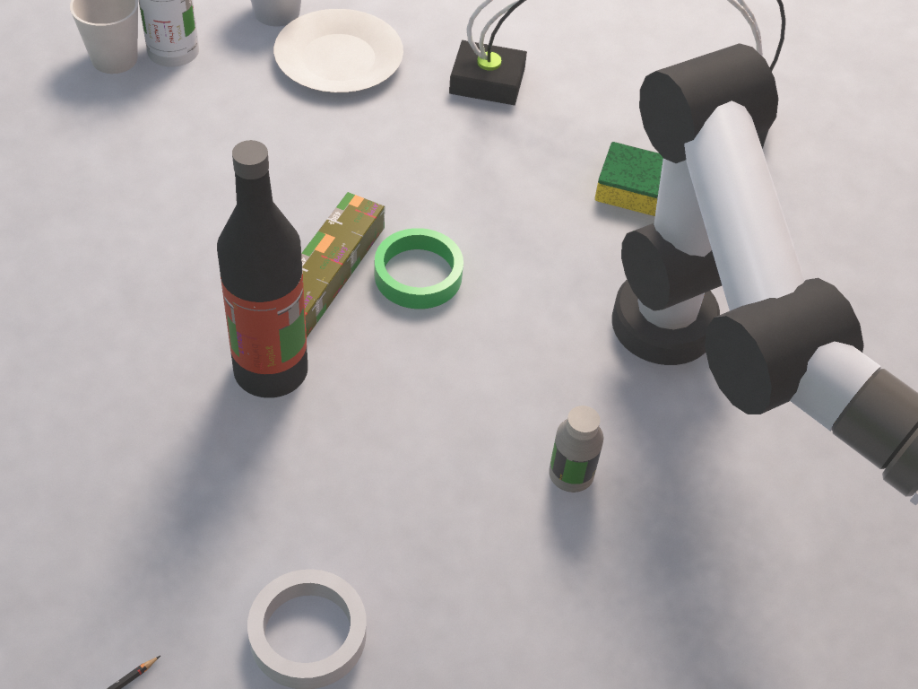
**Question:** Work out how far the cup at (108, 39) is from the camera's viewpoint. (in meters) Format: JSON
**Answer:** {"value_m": 1.54}

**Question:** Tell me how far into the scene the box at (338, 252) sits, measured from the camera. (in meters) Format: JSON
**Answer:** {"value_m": 1.38}

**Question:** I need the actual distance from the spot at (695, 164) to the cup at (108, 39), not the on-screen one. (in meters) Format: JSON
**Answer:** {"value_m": 0.78}

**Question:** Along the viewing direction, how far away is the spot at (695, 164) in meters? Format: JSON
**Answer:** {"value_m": 1.12}

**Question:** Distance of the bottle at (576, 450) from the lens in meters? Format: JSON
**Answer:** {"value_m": 1.20}

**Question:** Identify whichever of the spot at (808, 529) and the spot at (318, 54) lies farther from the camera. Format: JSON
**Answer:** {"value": "spot at (318, 54)"}

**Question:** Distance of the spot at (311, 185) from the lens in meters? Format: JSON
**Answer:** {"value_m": 1.49}

